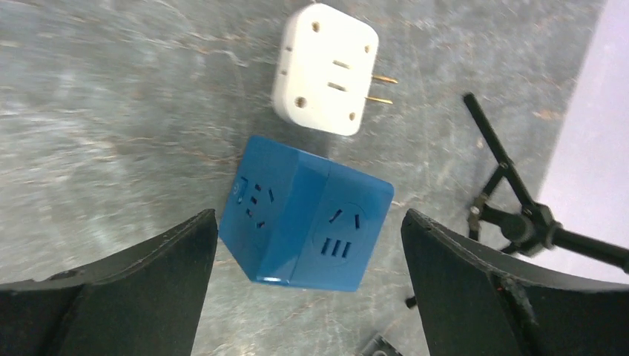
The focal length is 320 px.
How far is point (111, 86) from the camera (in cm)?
14.2
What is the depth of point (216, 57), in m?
0.161
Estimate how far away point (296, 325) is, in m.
0.227
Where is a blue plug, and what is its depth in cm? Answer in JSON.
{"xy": [306, 208], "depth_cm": 13.2}
